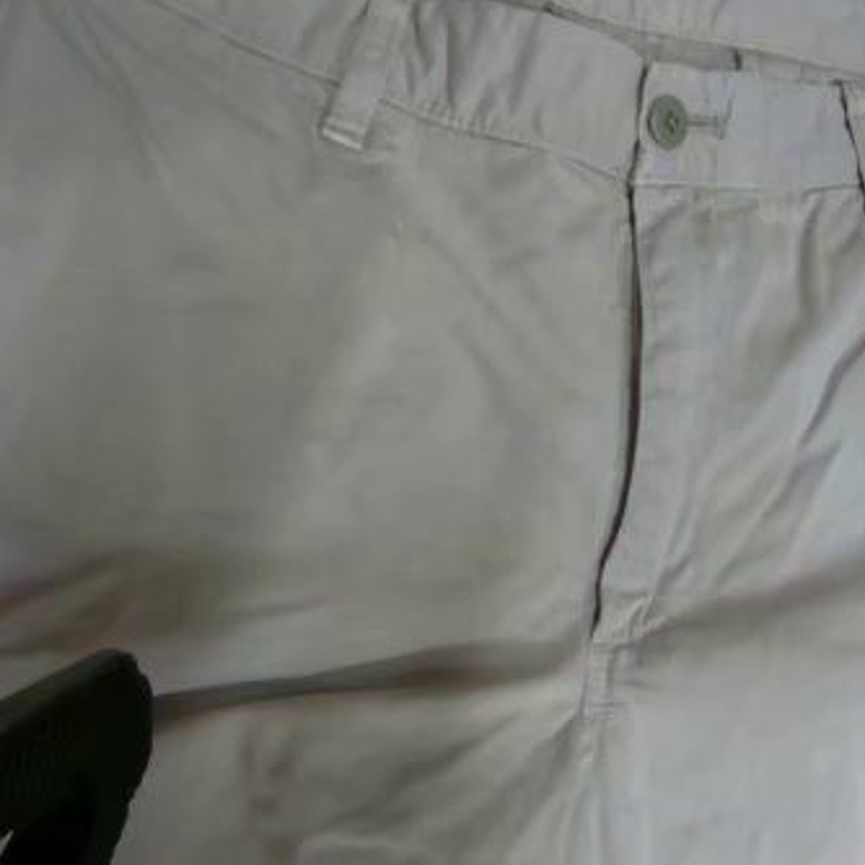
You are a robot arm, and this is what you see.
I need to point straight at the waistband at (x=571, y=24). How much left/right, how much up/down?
Right by 0.2 in / up by 2.4 in
